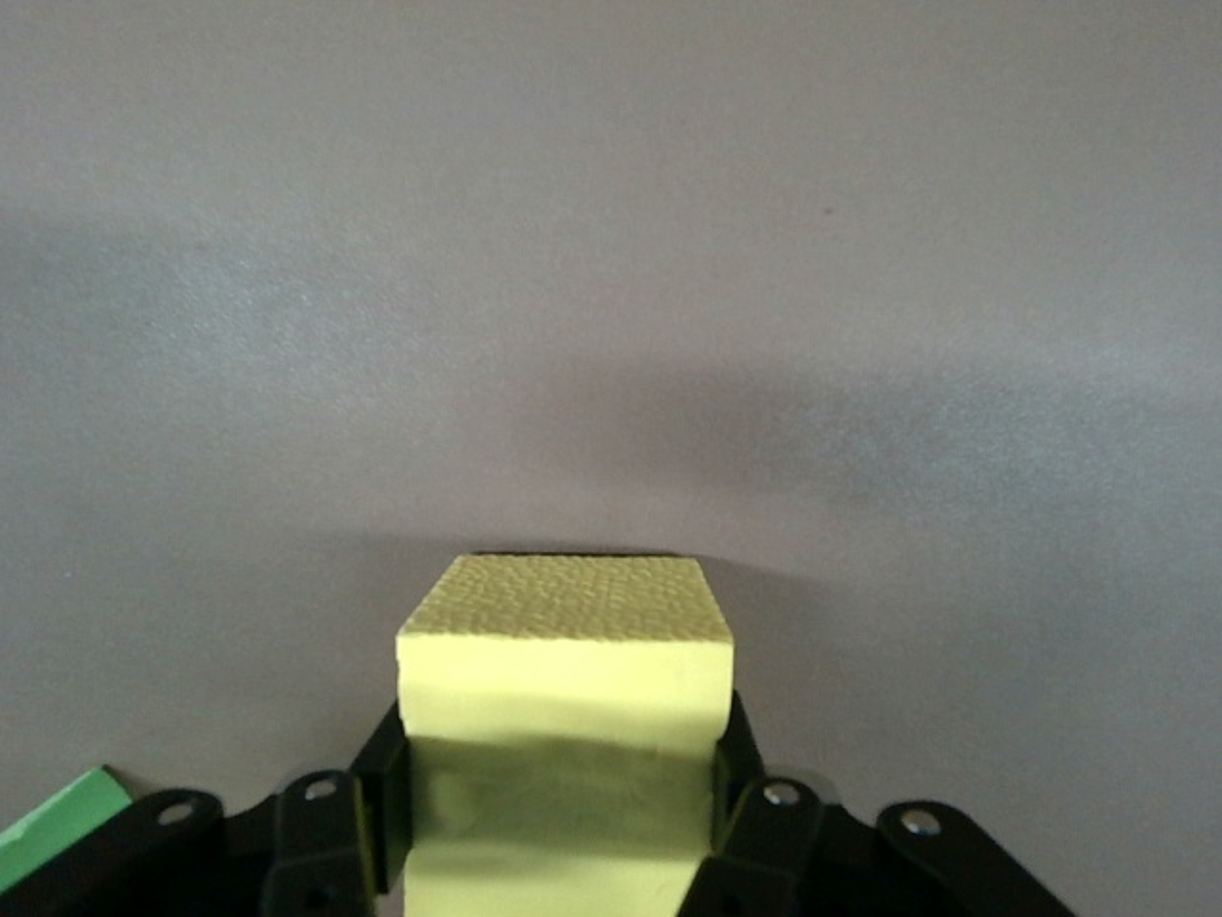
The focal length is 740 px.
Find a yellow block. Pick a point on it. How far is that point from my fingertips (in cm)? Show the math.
Where the fingertips would meet: at (570, 746), depth ≈ 16.4 cm
Yellow block: at (566, 682), depth ≈ 13.0 cm
Ahead = object depth - fingertip depth = 13.0 - 16.4 = -3.4 cm
Right of the fingertips ≈ 0.1 cm
Down from the fingertips ≈ -2.4 cm
Distance = √(ahead² + right² + down²) = √((-3.4)² + 0.1² + (-2.4)²) = 4.2 cm
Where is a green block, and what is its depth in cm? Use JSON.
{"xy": [96, 797], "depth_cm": 19.0}
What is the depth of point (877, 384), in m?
0.187
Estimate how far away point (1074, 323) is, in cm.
18.6
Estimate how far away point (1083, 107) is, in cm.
17.9
